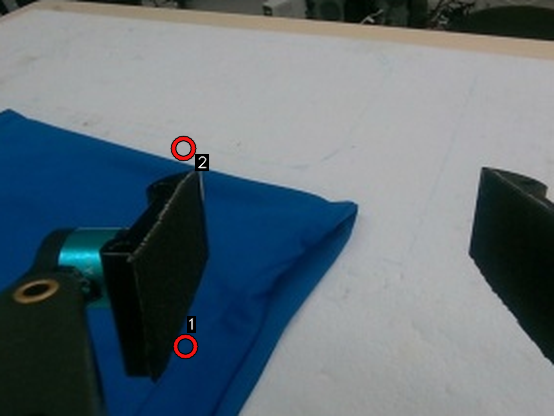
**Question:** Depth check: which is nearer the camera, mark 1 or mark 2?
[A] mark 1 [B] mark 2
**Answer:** A

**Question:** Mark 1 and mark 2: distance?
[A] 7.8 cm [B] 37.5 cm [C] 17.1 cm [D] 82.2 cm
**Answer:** C

